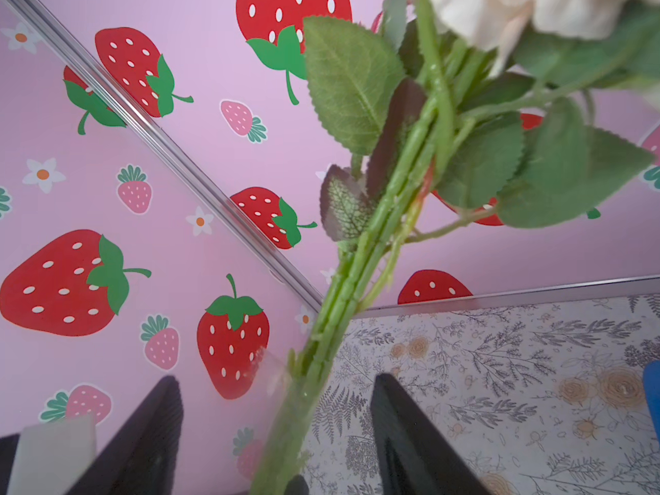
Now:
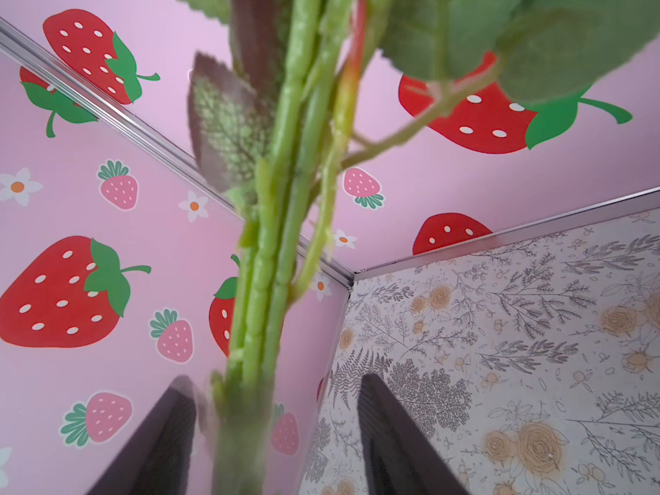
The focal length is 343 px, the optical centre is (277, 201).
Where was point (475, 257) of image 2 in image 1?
[455, 315]
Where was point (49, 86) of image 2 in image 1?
[87, 88]
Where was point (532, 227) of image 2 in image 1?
[508, 296]
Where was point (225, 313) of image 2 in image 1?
[213, 329]
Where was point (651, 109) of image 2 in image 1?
[616, 211]
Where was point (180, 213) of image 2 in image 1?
[186, 226]
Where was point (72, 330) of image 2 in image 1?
[68, 319]
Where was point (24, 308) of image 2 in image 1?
[28, 290]
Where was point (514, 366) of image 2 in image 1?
[479, 419]
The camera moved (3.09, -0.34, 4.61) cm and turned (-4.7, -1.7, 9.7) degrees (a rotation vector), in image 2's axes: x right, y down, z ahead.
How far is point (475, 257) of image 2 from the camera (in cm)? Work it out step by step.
Match in image 1: (455, 315)
Lens distortion: small, but non-square pixels can throw off triangulation
Depth by eye ≈ 53.0 cm
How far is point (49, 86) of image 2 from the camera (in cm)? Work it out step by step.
Match in image 1: (87, 88)
Lens distortion: small, but non-square pixels can throw off triangulation
Depth by eye ≈ 65.4 cm
